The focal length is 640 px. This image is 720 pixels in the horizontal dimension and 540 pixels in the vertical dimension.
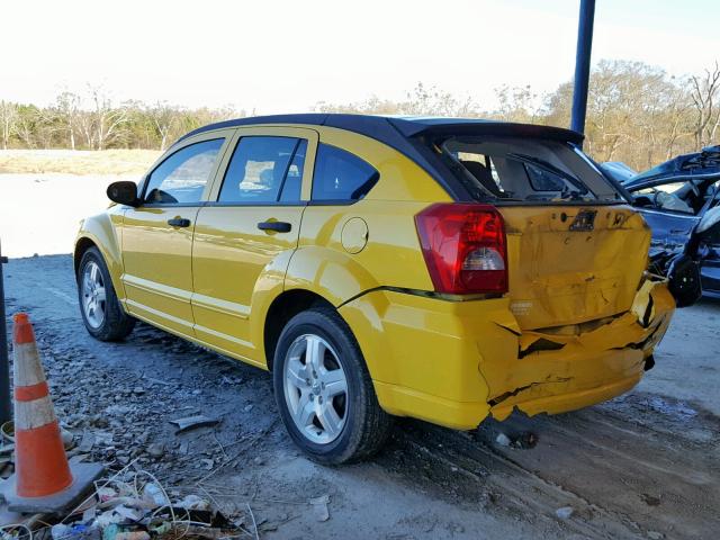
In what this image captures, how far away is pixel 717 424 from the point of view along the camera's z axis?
13.4ft

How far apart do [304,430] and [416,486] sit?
2.26ft

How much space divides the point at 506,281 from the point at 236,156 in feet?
6.86

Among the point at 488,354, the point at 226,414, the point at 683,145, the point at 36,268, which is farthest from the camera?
the point at 683,145

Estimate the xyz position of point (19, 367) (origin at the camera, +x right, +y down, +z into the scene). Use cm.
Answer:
(-156, 45, 296)

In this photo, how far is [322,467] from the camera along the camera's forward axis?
345cm

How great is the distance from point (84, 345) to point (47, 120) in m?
44.6

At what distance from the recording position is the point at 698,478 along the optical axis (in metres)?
3.36

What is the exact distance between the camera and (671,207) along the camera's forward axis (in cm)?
755

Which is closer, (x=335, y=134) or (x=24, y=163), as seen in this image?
(x=335, y=134)

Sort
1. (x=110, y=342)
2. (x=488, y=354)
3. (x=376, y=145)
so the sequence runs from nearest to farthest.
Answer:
(x=488, y=354), (x=376, y=145), (x=110, y=342)

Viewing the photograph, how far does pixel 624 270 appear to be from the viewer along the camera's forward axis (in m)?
3.42

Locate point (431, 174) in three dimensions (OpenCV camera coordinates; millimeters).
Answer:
(330, -439, 2975)

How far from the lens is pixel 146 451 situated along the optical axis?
3.58m

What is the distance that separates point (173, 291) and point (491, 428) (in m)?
2.32

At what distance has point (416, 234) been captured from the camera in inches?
113

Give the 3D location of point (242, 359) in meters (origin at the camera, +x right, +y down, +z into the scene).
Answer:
(-0.73, 0.56, 4.00)

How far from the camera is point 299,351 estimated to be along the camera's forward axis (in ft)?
11.7

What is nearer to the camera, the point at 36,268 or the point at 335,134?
the point at 335,134

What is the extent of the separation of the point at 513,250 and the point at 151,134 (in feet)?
150

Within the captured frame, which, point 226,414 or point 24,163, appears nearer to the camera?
point 226,414

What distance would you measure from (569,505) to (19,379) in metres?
2.64

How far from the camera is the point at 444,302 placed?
277 cm
